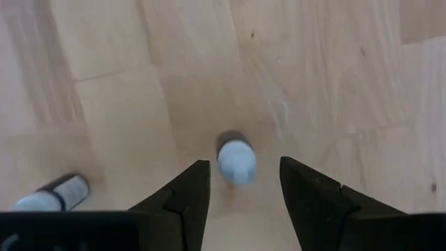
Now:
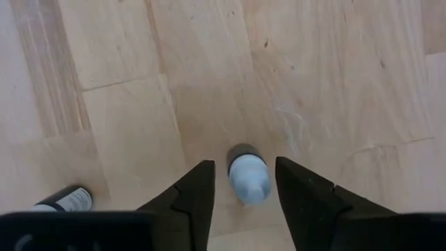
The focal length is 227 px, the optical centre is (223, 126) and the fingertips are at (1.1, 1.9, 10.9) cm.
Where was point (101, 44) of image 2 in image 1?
[92, 35]
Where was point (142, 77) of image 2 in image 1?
[133, 67]
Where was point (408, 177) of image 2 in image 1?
[386, 160]
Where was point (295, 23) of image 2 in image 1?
[281, 14]
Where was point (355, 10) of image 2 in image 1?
[337, 1]
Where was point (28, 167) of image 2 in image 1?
[24, 157]
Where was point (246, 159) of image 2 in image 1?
[234, 145]
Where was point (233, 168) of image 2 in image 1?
[222, 153]
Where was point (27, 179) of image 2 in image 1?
[23, 168]
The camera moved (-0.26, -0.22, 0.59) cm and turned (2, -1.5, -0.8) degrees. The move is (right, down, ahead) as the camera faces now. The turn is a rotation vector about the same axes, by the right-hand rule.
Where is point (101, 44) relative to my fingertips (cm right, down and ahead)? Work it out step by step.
Match in image 1: (92, 35)
Lens distortion: small
Corrected for the turn = (92, 35) rotated by (-2, 1.5, 0.8) degrees = (103, 44)
Shift in x = 103 - 101 = 2 px, too small to triangulate
Estimated depth ≈ 12.1 cm
Right of the camera = (x - centre x) × depth / focal length = (101 - 223) × 12.1 / 227 = -6.5 cm
Down from the camera = (y - centre y) × depth / focal length = (44 - 126) × 12.1 / 227 = -4.4 cm
From the fingertips = (right, down, depth) - fingertips = (-6.5, -4.4, 12.1) - (1.1, 1.9, 10.9) = (-7.6, -6.3, 1.2) cm
Between the fingers? no
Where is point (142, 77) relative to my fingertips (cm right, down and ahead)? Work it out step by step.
Match in image 1: (133, 67)
Lens distortion: small
Corrected for the turn = (133, 67) rotated by (-2, 1.5, 0.8) degrees = (141, 75)
Shift in y = 75 - 77 = -2 px, too small to triangulate
Estimated depth ≈ 12.2 cm
Right of the camera = (x - centre x) × depth / focal length = (142 - 223) × 12.2 / 227 = -4.4 cm
Down from the camera = (y - centre y) × depth / focal length = (77 - 126) × 12.2 / 227 = -2.6 cm
From the fingertips = (right, down, depth) - fingertips = (-4.4, -2.6, 12.2) - (1.1, 1.9, 10.9) = (-5.5, -4.5, 1.3) cm
Between the fingers? no
